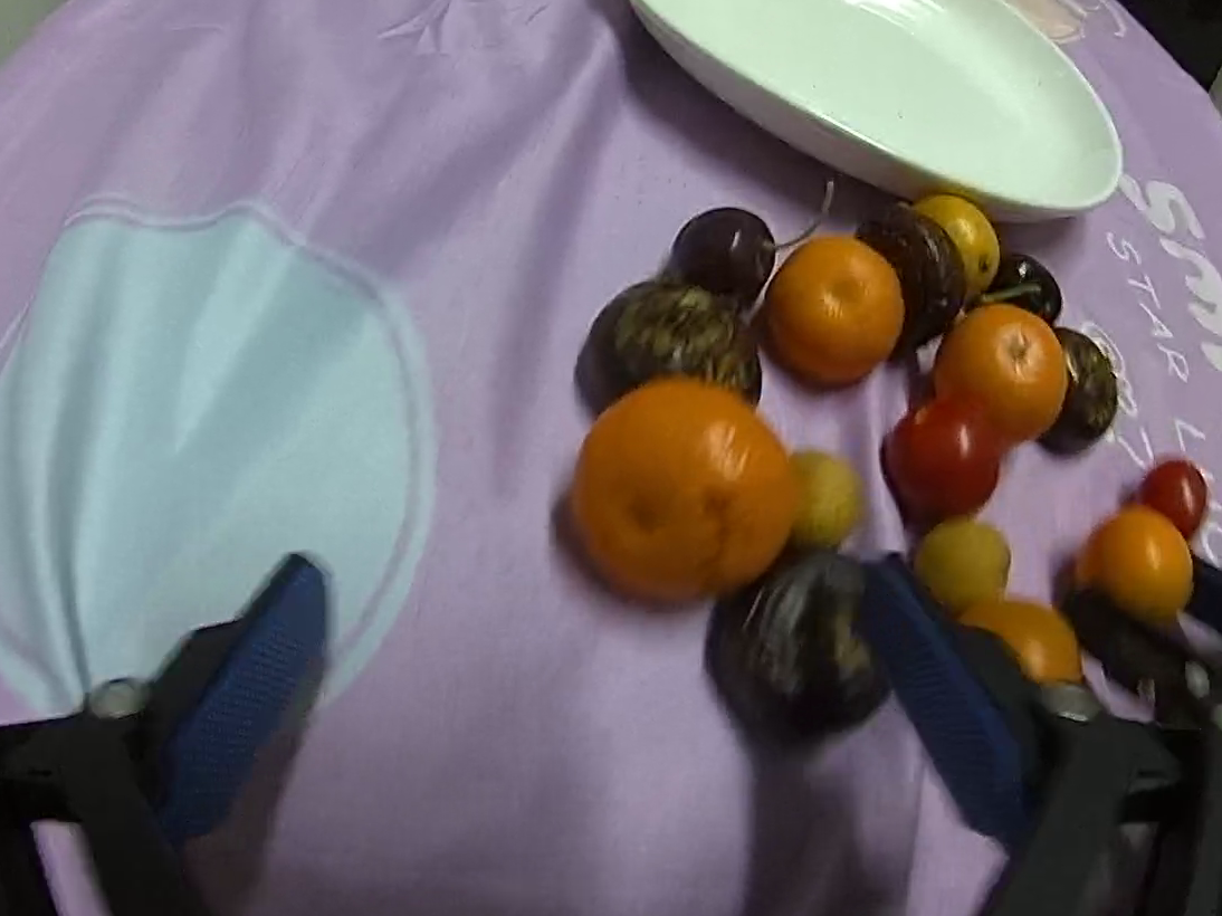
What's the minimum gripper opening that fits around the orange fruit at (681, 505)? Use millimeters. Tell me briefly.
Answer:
43 millimetres wide.
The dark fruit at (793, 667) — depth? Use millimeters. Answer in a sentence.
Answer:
I'd estimate 119 millimetres.
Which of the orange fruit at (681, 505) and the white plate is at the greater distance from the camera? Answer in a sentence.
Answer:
The white plate is further away.
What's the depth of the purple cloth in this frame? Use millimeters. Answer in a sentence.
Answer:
I'd say 221 millimetres.
